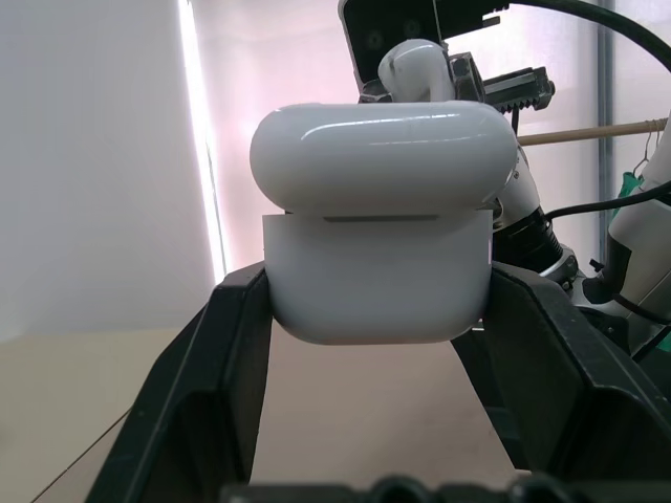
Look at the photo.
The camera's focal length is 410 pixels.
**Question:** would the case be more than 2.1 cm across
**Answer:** yes

